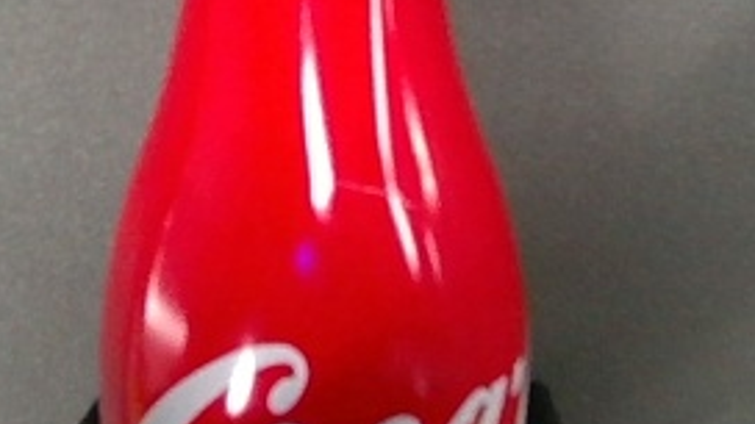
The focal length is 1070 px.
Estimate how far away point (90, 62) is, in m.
0.15
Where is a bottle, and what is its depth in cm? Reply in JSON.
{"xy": [315, 328], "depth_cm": 10.5}
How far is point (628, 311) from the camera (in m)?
0.15
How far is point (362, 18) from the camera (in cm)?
10.8
